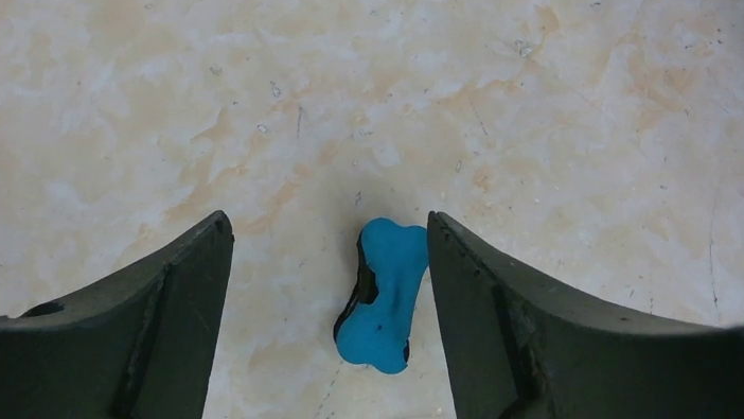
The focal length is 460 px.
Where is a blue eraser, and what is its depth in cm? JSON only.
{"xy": [387, 294], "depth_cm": 22.6}
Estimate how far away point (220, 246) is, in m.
0.13
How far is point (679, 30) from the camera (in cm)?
28.3
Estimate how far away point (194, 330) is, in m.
0.11
